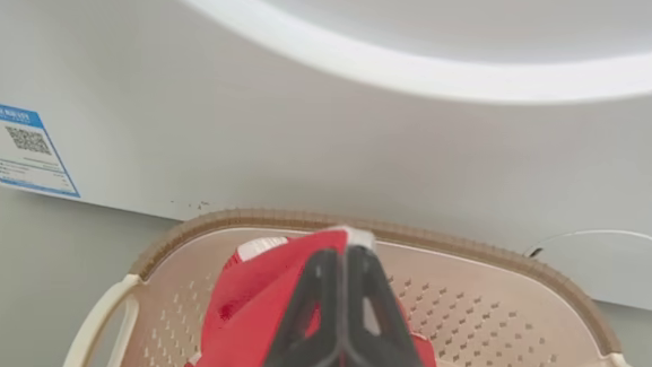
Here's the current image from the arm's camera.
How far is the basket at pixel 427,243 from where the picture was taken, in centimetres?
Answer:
Looking through the camera, the basket at pixel 427,243 is about 35.5 cm away.
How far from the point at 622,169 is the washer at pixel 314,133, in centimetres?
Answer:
Straight-line distance, the washer at pixel 314,133 to the point at 622,169: 19.1 cm.
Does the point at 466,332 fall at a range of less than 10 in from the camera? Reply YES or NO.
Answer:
NO
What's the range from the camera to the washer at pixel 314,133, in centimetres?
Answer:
The washer at pixel 314,133 appears at a camera distance of 35.6 cm.
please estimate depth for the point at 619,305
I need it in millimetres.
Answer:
From where the picture was taken, the point at 619,305 is about 500 mm away.
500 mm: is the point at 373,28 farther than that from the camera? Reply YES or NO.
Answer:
NO
